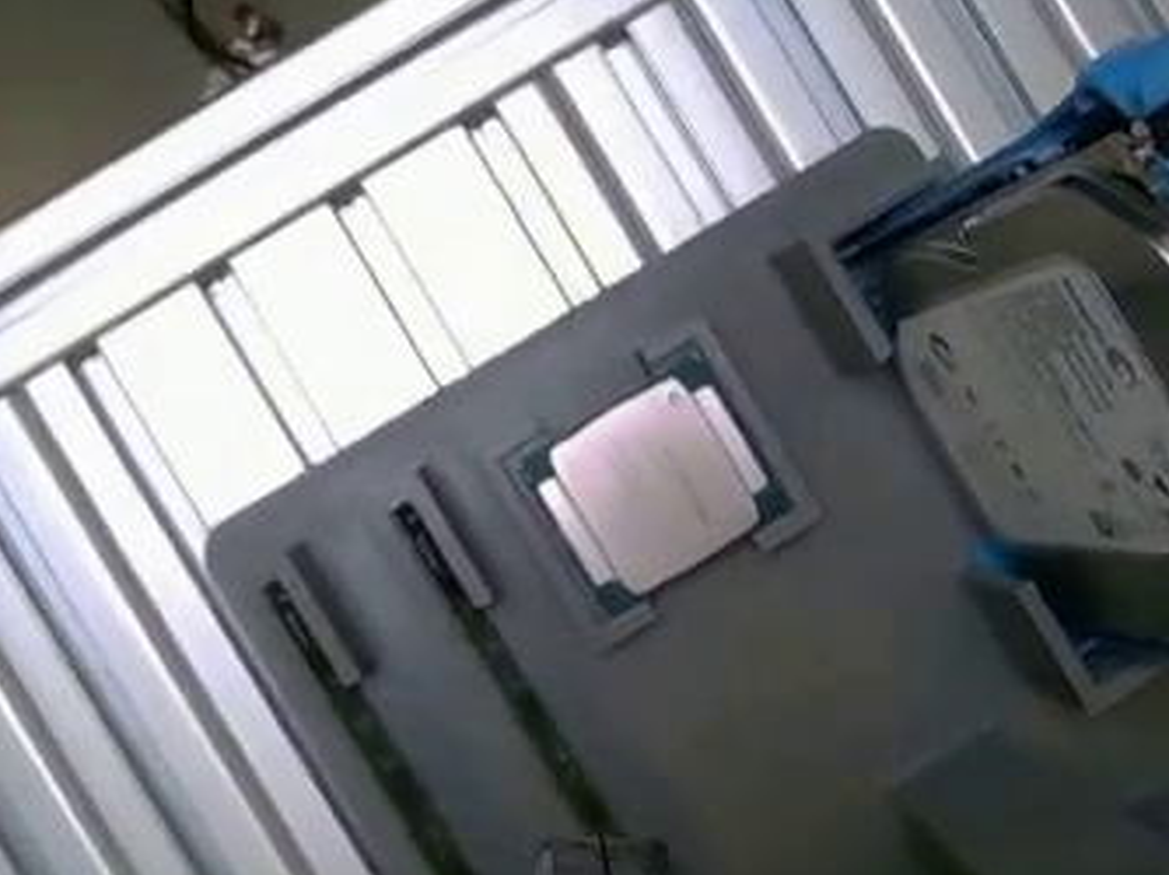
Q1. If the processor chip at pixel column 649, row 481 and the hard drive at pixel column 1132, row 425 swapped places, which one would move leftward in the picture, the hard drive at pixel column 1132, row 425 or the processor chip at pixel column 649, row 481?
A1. the hard drive

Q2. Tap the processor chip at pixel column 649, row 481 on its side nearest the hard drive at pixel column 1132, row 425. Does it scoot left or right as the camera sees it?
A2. left

